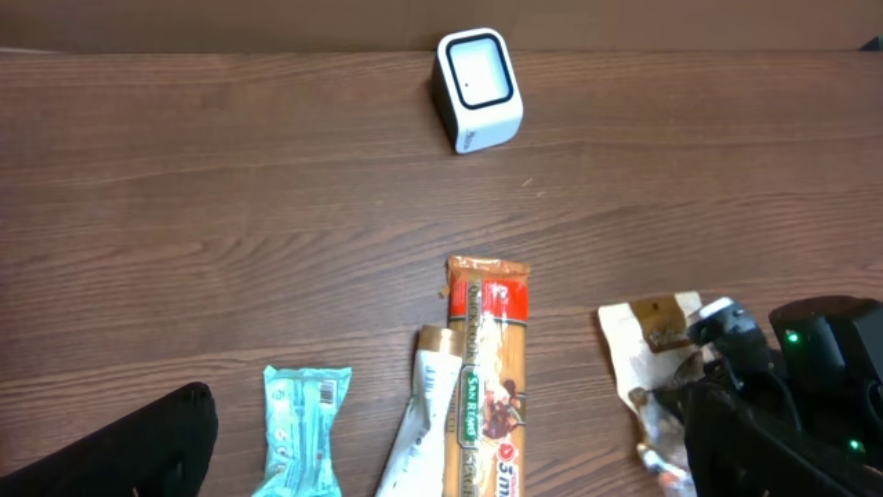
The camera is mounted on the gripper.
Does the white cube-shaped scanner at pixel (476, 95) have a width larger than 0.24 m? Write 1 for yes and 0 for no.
0

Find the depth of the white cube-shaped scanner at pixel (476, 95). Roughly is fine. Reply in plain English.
0.53 m or so.

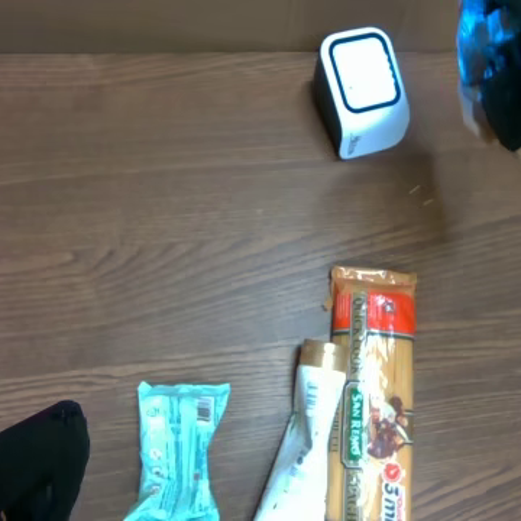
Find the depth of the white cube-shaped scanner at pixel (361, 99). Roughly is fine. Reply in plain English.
0.53 m or so.

